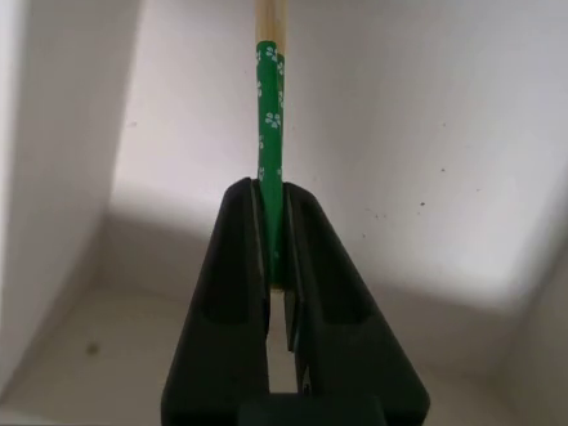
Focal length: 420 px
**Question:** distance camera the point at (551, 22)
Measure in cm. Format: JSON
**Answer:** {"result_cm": 26}

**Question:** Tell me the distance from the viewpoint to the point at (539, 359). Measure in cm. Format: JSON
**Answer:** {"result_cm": 31}

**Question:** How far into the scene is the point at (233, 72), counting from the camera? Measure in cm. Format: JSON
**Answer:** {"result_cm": 26}

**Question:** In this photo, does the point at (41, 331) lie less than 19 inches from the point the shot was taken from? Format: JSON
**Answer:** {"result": true}

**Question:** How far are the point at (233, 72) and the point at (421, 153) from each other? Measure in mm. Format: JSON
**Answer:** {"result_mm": 131}

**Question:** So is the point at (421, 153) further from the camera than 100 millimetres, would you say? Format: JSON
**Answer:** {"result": true}

